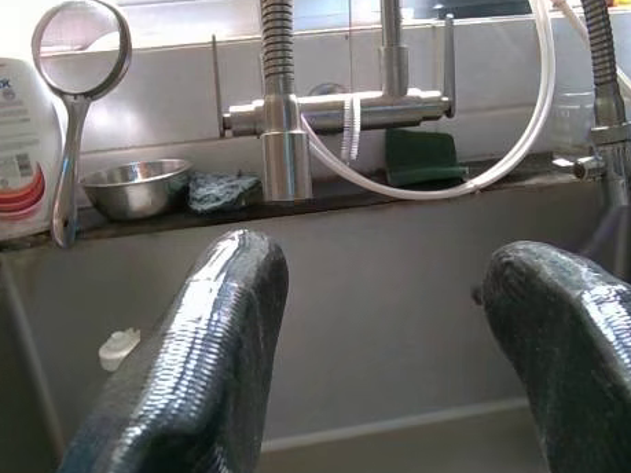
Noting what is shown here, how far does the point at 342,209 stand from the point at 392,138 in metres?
0.088

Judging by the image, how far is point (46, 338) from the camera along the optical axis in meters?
0.460

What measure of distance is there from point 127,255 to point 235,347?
1.319 feet

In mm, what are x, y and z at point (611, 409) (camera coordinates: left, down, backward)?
(-34, 20, -61)

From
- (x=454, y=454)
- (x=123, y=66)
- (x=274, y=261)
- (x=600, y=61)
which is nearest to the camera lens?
(x=274, y=261)

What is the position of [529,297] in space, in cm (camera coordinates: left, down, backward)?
(-3.5, 1.0, -8.6)

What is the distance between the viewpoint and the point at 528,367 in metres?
0.089

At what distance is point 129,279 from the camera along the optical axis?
0.452 meters

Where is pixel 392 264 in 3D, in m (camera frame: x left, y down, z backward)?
(-0.067, 0.024, -0.469)

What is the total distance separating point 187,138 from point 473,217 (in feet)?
0.826

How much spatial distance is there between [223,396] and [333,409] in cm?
47.2

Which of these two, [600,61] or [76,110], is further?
[76,110]

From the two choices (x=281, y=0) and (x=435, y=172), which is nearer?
(x=281, y=0)

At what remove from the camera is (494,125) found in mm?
494

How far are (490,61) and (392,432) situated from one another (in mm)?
354

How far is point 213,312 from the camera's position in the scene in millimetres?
70

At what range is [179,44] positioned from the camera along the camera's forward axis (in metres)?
0.458

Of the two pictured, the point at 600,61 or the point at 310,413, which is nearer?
the point at 600,61

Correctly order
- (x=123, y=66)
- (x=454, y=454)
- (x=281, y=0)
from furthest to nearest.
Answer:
(x=454, y=454) > (x=123, y=66) > (x=281, y=0)

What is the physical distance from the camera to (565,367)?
73 millimetres

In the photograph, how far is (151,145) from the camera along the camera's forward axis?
0.472 meters

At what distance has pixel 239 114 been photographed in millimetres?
434

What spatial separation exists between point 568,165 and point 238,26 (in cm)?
34.0
